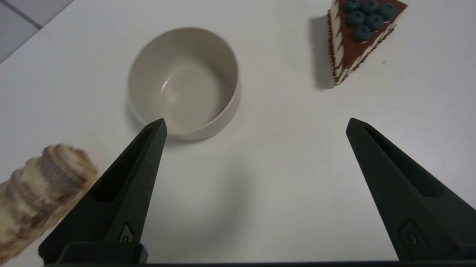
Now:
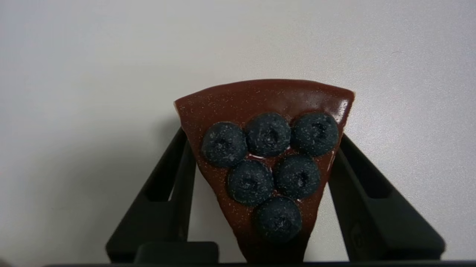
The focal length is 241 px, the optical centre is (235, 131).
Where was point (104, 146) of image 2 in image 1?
[261, 32]
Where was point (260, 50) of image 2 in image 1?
out of view
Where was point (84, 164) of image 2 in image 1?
[250, 38]
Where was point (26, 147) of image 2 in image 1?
[223, 27]
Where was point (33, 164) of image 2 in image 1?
[225, 35]
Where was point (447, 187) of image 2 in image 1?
[447, 70]
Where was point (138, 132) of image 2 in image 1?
[280, 27]
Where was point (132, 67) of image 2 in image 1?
out of view
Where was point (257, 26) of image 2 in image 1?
out of view
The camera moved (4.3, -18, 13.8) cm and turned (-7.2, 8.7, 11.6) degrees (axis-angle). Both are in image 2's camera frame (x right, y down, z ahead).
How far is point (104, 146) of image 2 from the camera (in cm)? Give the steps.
In image 1: (261, 32)
Lens distortion: small
Corrected for the turn = (261, 32) rotated by (7.2, -8.7, -11.6) degrees = (200, -5)
Parallax in y = -5 - 146 = -151 px
Pixels from centre = -5 - 131 = -136 px
Depth = (focal length * move down - pixels from centre * move ahead) / parallax = (241 * (-18) - (-136) * 13.8) / (-151) = (-4338 - (-1876.8)) / (-151) = -2461.2 / (-151) = 16.3 cm
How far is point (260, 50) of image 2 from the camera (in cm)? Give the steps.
In image 1: out of view, so can't triangulate
Estimated depth: about 15.6 cm
